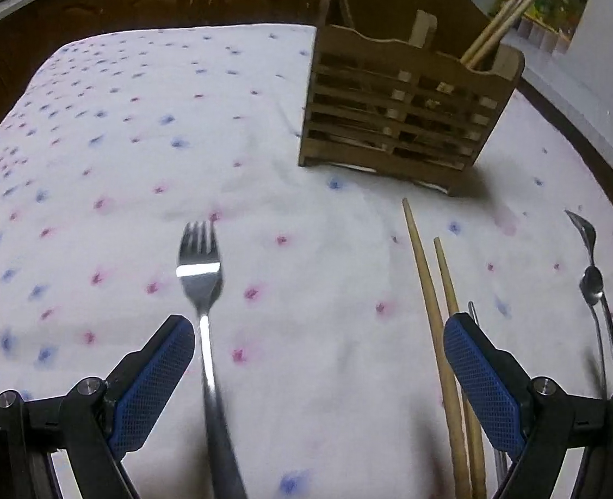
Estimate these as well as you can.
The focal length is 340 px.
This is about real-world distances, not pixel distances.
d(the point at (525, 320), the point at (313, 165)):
20cm
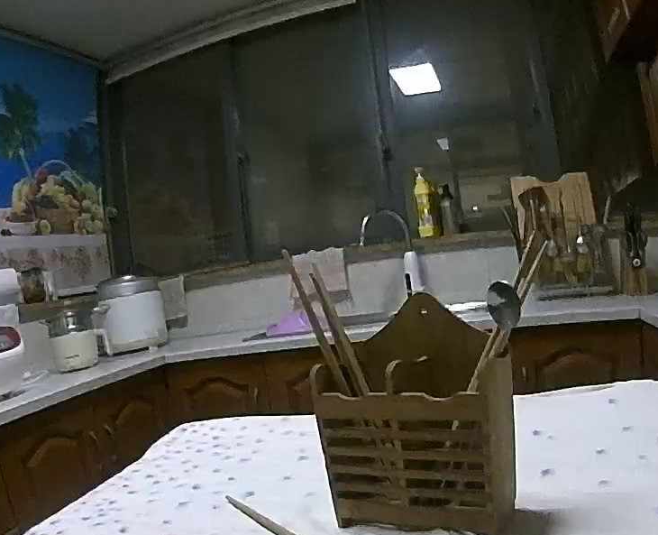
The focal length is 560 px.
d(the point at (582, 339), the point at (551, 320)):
10cm
